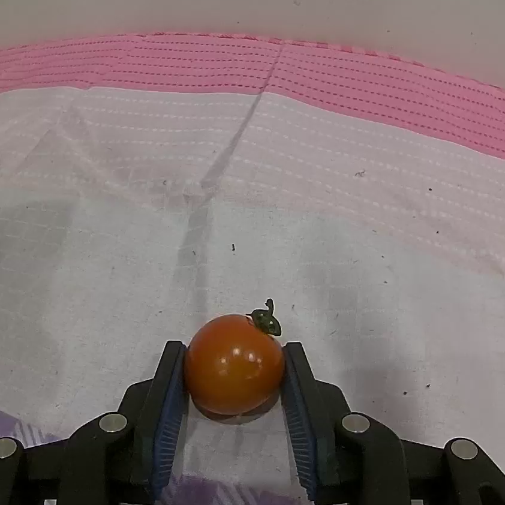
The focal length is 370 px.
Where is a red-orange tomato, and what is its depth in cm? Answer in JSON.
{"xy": [234, 370], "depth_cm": 10.1}
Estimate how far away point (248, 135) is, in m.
0.216
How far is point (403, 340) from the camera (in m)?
0.132
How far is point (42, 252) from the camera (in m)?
0.160
